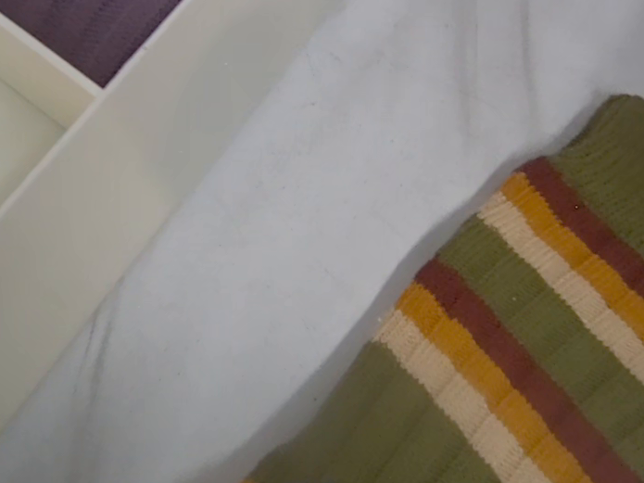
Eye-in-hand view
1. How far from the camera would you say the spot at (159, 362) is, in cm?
18.4
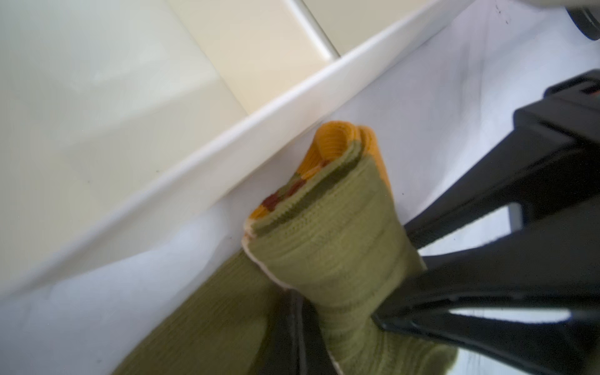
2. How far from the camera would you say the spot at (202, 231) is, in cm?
9.4
